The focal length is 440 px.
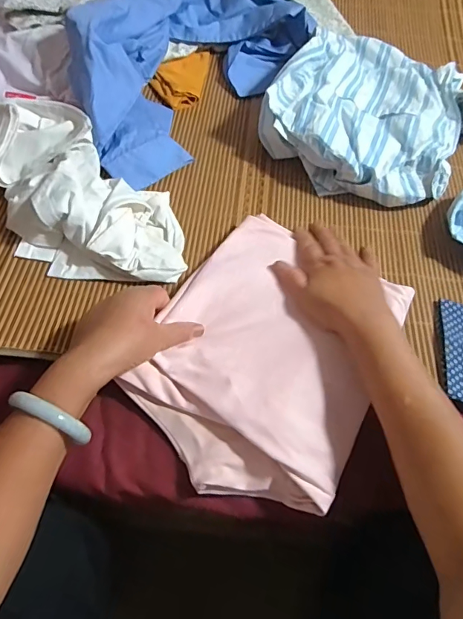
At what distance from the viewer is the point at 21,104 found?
0.555 metres

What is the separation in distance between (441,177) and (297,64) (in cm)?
26.7

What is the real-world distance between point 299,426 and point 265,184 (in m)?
0.342

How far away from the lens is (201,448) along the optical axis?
44.3 cm

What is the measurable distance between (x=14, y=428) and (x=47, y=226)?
0.802ft

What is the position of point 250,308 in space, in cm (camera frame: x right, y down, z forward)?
(2.2, -0.2, 50.2)

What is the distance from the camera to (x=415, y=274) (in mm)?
560

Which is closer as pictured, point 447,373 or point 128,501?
point 447,373

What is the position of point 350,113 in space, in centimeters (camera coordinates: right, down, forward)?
(16.6, -27.3, 59.4)

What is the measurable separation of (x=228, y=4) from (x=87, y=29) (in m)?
0.297

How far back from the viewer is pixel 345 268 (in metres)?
0.492

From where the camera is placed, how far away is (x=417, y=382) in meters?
0.397

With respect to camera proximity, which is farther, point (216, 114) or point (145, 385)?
point (216, 114)

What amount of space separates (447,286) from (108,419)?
16.99 inches

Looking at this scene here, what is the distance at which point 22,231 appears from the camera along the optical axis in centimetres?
53.7

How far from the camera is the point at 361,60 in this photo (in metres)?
0.716

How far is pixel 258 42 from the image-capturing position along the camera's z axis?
0.733 m

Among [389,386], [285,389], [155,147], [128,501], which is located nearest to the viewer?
[389,386]

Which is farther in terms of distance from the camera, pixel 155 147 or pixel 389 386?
pixel 155 147

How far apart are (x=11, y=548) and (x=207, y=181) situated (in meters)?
0.458

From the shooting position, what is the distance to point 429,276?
0.559m

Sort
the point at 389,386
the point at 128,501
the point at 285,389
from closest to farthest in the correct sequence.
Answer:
the point at 389,386 → the point at 285,389 → the point at 128,501

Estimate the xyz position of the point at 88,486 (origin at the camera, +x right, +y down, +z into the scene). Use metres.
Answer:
(-0.136, 0.167, 0.445)
